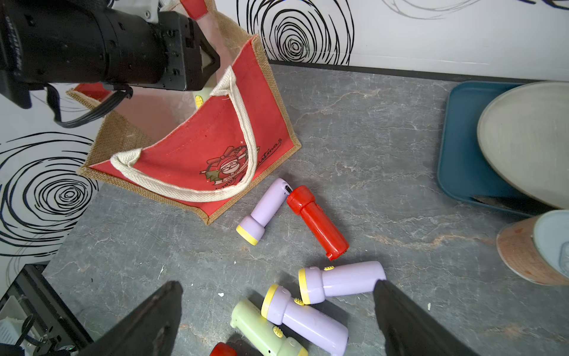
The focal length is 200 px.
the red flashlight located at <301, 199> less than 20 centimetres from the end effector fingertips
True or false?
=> False.
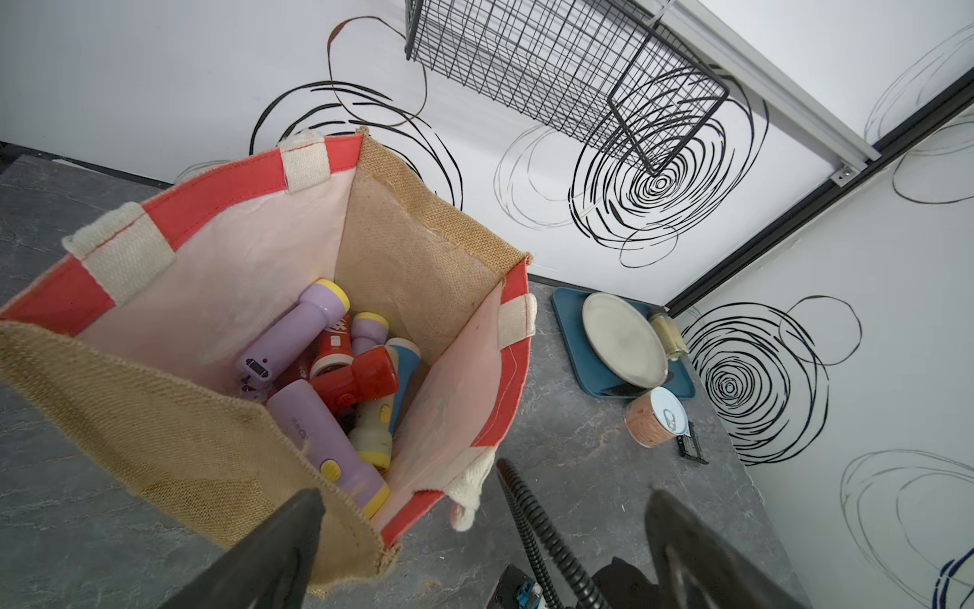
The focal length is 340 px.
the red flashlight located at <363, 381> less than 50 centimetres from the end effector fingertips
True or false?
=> True.
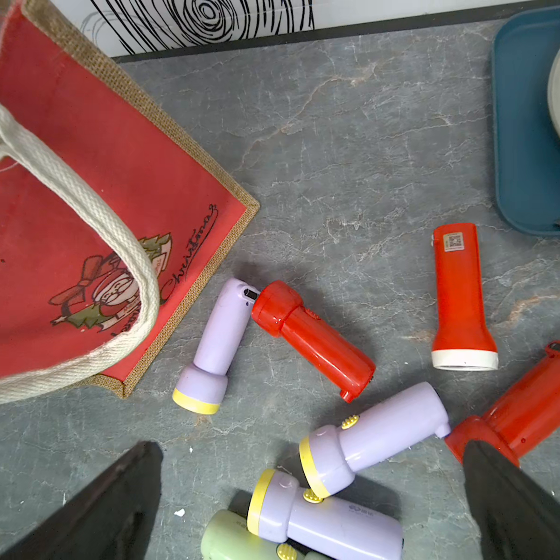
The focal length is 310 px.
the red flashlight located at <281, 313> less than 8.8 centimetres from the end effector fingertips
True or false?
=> False.
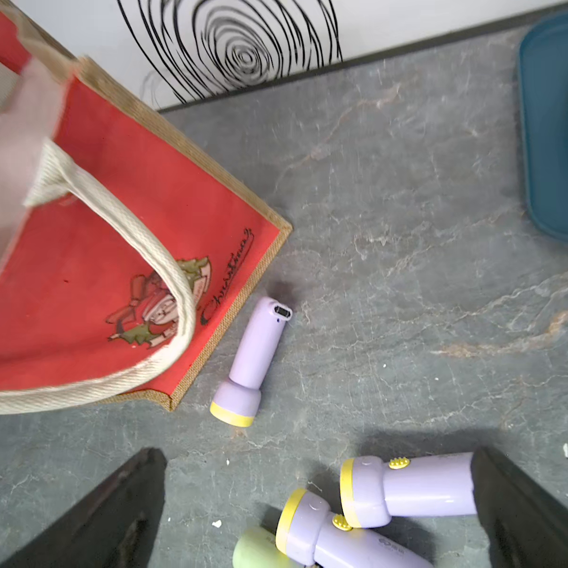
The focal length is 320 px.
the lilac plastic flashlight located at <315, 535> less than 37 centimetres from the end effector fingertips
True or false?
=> True.
